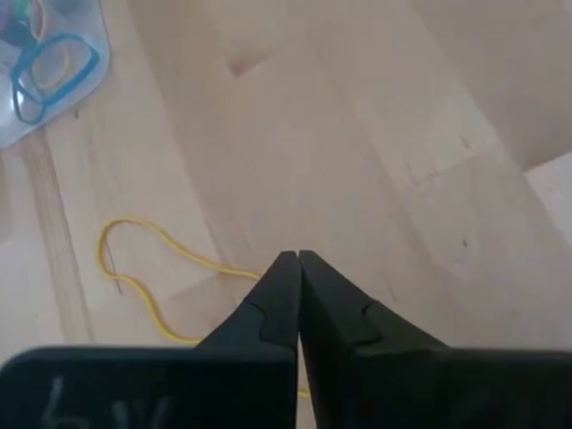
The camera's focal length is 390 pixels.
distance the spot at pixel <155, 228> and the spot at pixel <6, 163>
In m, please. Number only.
0.148
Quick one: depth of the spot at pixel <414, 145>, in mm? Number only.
180
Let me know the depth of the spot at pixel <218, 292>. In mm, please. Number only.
199
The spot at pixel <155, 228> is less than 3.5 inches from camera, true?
no
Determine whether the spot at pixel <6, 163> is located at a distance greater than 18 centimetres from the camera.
yes
